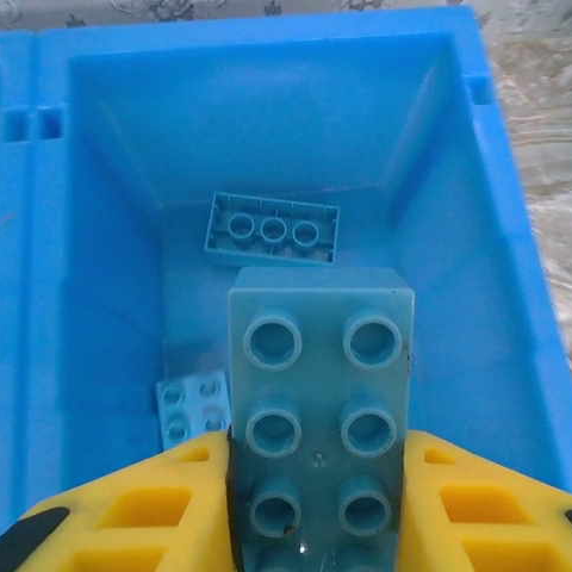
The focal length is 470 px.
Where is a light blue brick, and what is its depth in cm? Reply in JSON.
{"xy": [319, 336], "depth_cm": 7.7}
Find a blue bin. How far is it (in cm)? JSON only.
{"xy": [362, 113], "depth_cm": 19.9}
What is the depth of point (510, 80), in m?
0.30
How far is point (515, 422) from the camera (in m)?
0.15
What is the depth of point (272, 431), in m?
0.08
